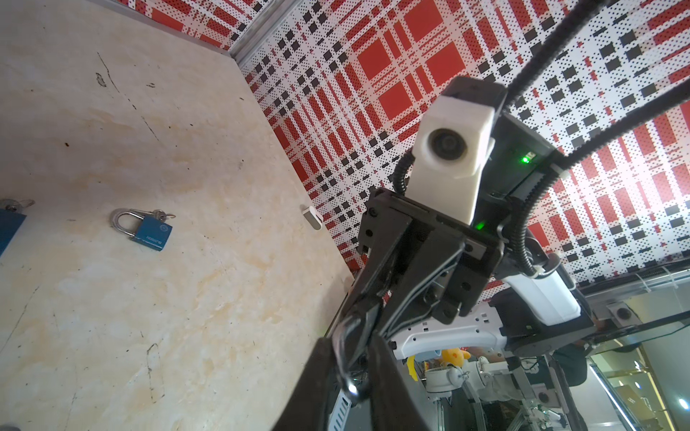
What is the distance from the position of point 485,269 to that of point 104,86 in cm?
54.5

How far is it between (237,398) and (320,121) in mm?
639

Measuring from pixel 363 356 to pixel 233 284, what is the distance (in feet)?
1.166

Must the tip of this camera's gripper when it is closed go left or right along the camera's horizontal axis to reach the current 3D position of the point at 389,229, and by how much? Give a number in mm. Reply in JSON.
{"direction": "right", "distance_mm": 27}

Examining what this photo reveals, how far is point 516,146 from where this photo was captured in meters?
0.193

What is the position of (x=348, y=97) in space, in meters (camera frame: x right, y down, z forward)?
(-0.006, -0.308, 0.690)

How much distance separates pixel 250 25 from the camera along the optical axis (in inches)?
26.84

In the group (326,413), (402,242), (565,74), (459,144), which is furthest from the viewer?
(565,74)

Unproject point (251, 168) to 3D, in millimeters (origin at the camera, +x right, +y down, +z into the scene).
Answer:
(-228, -97, 563)

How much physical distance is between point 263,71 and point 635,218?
103.6 cm

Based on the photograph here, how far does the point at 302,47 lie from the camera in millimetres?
693

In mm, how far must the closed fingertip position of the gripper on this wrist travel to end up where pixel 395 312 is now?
43

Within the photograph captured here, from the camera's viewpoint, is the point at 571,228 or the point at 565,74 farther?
the point at 571,228

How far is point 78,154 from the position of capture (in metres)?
0.304

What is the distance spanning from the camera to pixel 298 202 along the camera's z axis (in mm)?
665

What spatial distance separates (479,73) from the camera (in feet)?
1.915

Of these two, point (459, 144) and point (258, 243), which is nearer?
point (459, 144)

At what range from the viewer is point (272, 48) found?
72.0 centimetres

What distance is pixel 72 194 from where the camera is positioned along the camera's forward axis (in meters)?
0.283

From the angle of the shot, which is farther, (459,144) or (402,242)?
(402,242)

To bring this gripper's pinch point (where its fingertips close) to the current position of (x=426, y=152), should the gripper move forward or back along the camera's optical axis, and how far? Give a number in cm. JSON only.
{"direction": "forward", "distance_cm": 4.2}

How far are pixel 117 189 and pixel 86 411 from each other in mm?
233

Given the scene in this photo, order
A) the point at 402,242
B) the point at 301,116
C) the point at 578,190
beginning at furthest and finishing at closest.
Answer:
the point at 301,116, the point at 578,190, the point at 402,242

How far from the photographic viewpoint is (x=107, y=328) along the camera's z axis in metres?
0.263

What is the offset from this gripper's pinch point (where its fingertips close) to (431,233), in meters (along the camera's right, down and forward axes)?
(0.053, -0.039, 0.062)

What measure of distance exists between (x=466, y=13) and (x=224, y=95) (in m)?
0.599

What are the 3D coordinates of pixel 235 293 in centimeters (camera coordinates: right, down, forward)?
(-19.0, 12.5, 40.2)
